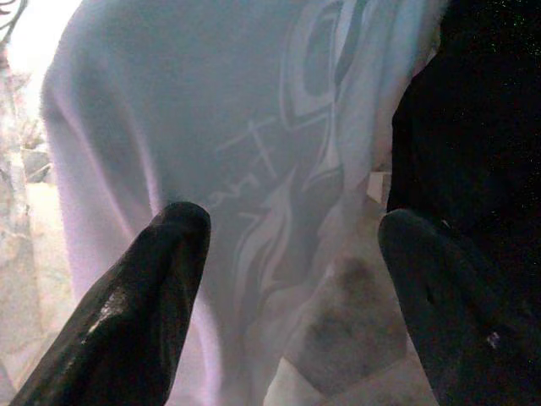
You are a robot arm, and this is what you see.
point <156, 140> depth estimate: 3.8 inches
point <317, 379> depth estimate: 25.9 inches
point <454, 322> depth estimate: 2.6 inches
point <472, 386> depth estimate: 2.4 inches
point <101, 28> depth estimate: 3.1 inches
